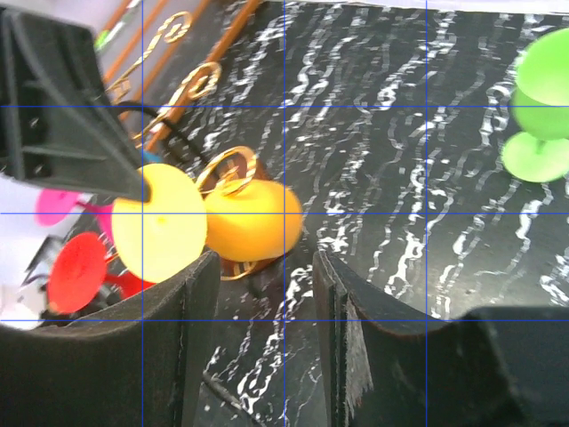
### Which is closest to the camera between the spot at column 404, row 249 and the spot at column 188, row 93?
The spot at column 404, row 249.

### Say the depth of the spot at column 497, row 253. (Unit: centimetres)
42.5 centimetres.

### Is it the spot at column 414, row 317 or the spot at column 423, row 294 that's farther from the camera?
The spot at column 423, row 294.

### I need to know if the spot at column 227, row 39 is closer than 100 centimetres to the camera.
Yes.

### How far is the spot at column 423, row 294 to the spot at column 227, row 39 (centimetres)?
66.2 centimetres.

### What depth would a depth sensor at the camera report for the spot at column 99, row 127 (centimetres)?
21.4 centimetres.

